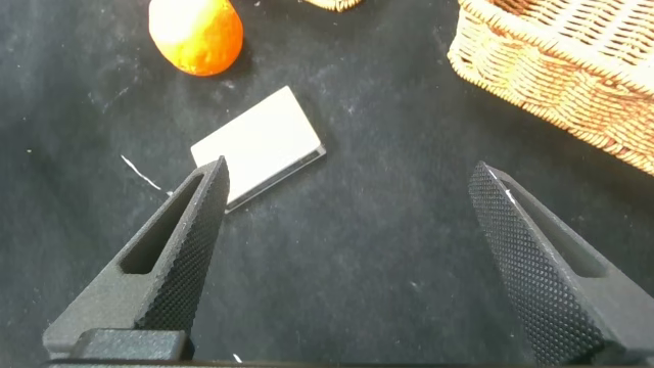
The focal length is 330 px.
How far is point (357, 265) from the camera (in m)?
0.233
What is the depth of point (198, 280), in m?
0.096
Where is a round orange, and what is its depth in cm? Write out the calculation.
Position in the image: (196, 26)
Endpoints: (152, 37), (242, 37)
Apparent span = 242 - 152 = 90 px
True span ≈ 7.1 cm
Distance from the camera = focal length * true span / apparent span = 330 * 7.1 / 90 = 26.0 cm
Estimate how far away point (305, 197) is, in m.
0.257
